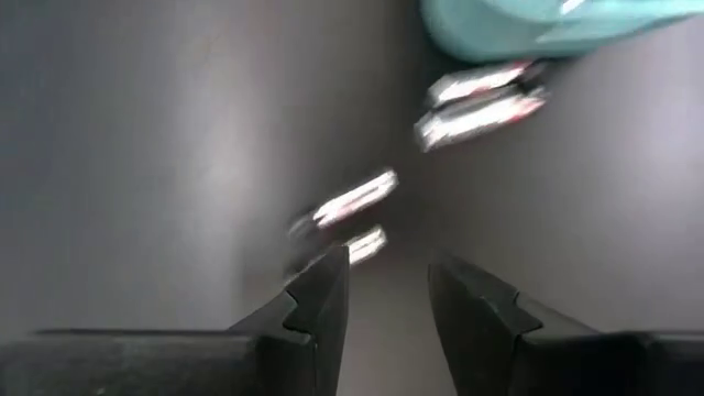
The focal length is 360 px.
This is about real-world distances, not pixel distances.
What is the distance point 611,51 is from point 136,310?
24.8cm

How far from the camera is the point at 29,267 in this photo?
155 mm

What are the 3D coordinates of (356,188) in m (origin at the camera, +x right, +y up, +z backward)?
(0.001, 0.006, -0.161)

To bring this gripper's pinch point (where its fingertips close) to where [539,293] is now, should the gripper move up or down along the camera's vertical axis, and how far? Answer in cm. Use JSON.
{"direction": "down", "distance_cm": 2.4}

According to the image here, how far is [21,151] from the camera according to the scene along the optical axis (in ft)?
0.496

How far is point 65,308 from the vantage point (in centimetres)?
15.7

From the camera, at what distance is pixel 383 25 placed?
15.7 cm

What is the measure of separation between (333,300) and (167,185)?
11.4 centimetres

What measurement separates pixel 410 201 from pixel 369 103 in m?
0.048

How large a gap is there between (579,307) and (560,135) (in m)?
0.084

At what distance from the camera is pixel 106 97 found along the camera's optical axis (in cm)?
15.2

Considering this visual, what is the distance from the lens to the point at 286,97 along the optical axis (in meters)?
0.156

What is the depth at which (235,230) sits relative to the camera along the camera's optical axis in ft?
0.523

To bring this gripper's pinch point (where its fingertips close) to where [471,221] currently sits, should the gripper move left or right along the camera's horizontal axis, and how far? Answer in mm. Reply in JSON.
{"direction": "right", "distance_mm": 44}

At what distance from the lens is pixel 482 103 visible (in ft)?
0.525

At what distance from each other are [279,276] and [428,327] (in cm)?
7.4

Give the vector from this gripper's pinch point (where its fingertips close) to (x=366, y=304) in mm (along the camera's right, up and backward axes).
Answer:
(-5, -28, -56)

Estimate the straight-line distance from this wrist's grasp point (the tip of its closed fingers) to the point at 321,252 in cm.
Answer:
5.9

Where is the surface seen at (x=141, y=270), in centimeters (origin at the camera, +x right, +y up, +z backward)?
(-9.6, -3.0, -15.8)

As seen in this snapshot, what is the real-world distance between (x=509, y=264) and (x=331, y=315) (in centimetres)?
12.1

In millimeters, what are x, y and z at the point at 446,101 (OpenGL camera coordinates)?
(41, 45, -160)

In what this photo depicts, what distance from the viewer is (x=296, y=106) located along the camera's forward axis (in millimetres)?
157
